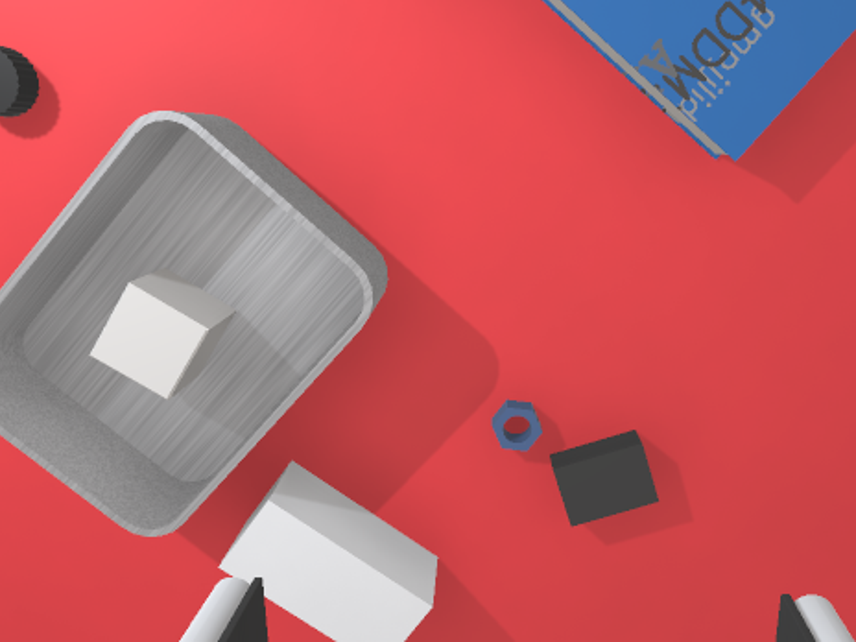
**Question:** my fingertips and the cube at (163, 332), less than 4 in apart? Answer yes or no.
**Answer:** no

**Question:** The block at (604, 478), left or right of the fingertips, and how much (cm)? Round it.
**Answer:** right 4 cm

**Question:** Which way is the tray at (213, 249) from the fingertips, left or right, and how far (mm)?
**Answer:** left 130 mm

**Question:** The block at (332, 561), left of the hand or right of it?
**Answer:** left

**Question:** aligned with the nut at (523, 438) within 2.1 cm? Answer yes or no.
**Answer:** no

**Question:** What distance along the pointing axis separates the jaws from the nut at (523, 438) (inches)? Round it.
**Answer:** 7 in

